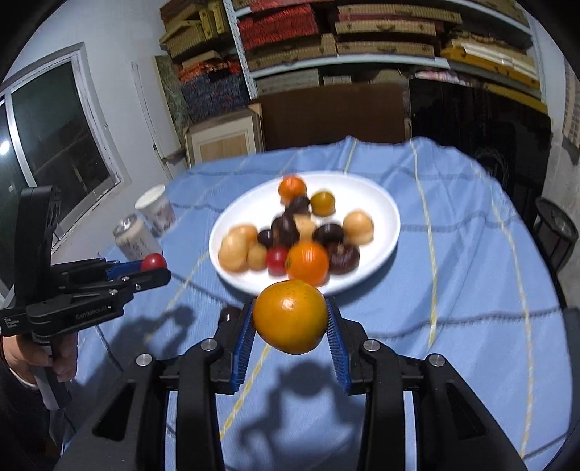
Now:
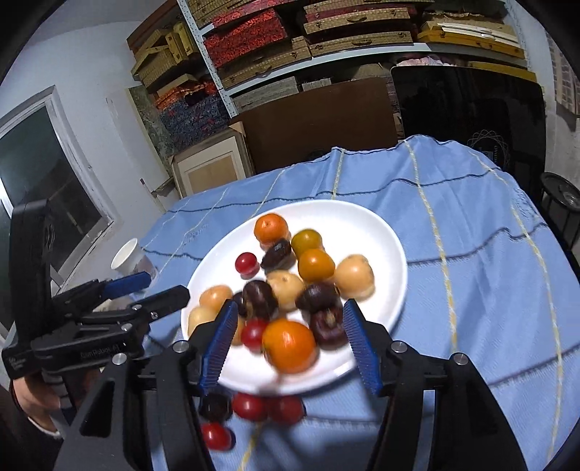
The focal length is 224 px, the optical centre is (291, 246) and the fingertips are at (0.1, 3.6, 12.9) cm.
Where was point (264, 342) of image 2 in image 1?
[288, 258]
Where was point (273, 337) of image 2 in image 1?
[297, 253]
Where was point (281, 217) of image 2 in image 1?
[302, 181]
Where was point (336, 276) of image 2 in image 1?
[344, 224]
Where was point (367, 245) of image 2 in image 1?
[370, 209]
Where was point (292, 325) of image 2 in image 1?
[312, 246]
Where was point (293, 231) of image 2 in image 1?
[311, 192]
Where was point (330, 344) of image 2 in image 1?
[338, 270]
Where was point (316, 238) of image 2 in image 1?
[331, 199]
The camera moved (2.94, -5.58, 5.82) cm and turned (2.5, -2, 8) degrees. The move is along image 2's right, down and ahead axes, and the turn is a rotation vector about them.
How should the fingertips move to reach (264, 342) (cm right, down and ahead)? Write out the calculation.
Match in image 1: (288, 258)
Lens distortion: too large to triangulate
Depth ≈ 16.5 cm
Right of the camera ≈ -2.1 cm
Down from the camera ≈ 7.6 cm
From the fingertips = (right, down, depth) − fingertips = (-2.1, 7.6, 16.5) − (0.1, 3.6, 12.9) = (-2.2, 4.0, 3.6) cm
Between the fingers? no
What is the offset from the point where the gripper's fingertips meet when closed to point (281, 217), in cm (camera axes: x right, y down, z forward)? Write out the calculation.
Match in image 1: (302, 181)
Lens distortion: too large to triangulate
Depth ≈ 29.7 cm
Right of the camera = (x − centre x) × depth ÷ focal length = (281 − 291) × 29.7 ÷ 224 = -1.3 cm
Down from the camera = (y − centre y) × depth ÷ focal length = (217 − 246) × 29.7 ÷ 224 = -3.8 cm
From the fingertips = (right, down, depth) − fingertips = (-1.3, -3.8, 29.7) − (0.1, 3.6, 12.9) = (-1.4, -7.4, 16.8) cm
Between the fingers? no
